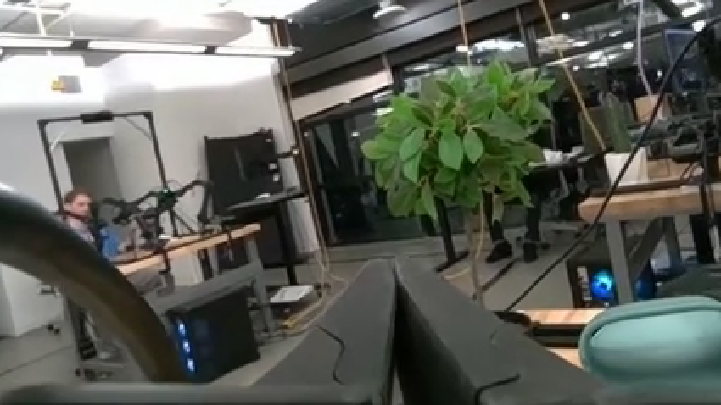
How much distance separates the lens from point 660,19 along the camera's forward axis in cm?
430.2

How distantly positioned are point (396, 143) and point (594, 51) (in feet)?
14.801

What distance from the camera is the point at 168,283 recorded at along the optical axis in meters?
3.646

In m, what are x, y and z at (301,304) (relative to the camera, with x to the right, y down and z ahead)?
(-0.458, 0.773, 4.208)

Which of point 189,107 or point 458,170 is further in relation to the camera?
point 189,107

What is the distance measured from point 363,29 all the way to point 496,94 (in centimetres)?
502.4

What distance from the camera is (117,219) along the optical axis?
3815 millimetres

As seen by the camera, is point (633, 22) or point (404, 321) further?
point (633, 22)

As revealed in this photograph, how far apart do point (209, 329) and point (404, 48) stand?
3215mm

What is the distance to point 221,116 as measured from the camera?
208.41 inches

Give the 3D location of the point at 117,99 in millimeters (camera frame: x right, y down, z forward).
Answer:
(-2289, -976, 5072)

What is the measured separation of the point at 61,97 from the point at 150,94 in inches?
31.07

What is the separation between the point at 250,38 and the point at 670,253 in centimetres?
415.3

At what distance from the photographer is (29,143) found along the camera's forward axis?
4.726 m

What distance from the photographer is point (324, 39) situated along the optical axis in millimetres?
5495

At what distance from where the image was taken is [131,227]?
3802 millimetres

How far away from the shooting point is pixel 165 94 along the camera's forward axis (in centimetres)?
504.1

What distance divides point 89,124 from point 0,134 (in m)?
1.094

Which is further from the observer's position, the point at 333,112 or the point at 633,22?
the point at 333,112

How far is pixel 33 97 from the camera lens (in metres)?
4.785

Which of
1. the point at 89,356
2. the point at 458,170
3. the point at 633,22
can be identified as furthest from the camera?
the point at 633,22

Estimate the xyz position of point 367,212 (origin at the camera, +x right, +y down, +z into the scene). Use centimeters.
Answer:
(6.0, 9.8, 551.1)

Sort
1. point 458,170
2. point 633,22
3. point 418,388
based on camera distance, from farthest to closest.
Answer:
point 633,22
point 458,170
point 418,388
